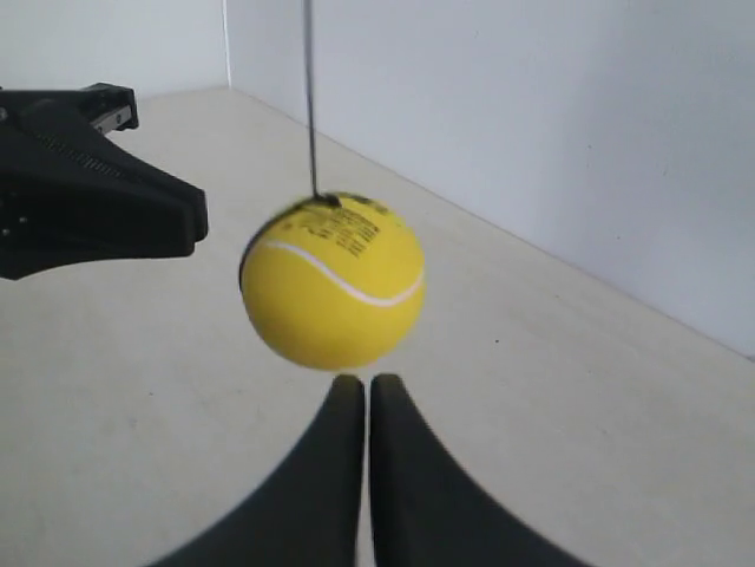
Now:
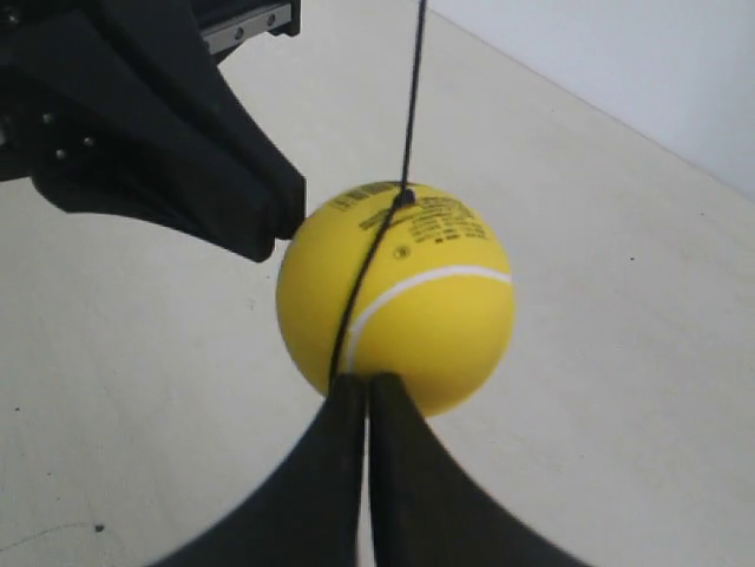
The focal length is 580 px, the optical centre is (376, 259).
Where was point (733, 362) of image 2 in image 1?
[586, 425]
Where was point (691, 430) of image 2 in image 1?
[551, 493]
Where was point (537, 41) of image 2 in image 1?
[407, 156]
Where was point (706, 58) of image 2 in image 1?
[539, 164]
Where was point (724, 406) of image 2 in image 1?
[580, 467]
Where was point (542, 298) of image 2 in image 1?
[417, 385]
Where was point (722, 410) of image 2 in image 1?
[578, 471]
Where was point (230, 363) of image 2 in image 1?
[108, 485]
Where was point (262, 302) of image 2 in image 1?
[145, 420]
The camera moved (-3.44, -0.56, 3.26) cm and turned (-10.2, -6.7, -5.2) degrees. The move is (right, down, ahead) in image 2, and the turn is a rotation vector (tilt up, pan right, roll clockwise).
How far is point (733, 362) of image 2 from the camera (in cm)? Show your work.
Match in image 1: (586, 425)
Lens distortion: small
Corrected for the turn = (586, 425) rotated by (10.2, 6.7, 5.2) degrees = (645, 344)
Parallax in x = 645 − 733 = -88 px
Pixels from centre = 645 − 376 = 269 px
Depth = (focal length × move right − pixels from centre × move ahead) ÷ parallax = (580 × (-3.44) − 269 × 3.26) ÷ (-88) = (-1995.2 − 876.94) ÷ (-88) = -2872.14 ÷ (-88) = 32.6 cm
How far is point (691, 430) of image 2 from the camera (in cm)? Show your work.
Match in image 1: (551, 493)
Lens distortion: small
Corrected for the turn = (551, 493) rotated by (10.2, 6.7, 5.2) degrees = (598, 404)
Parallax in x = 598 − 691 = -93 px
Pixels from centre = 598 − 376 = 222 px
Depth = (focal length × move right − pixels from centre × move ahead) ÷ parallax = (580 × (-3.44) − 222 × 3.26) ÷ (-93) = (-1995.2 − 723.72) ÷ (-93) = -2718.92 ÷ (-93) = 29.2 cm
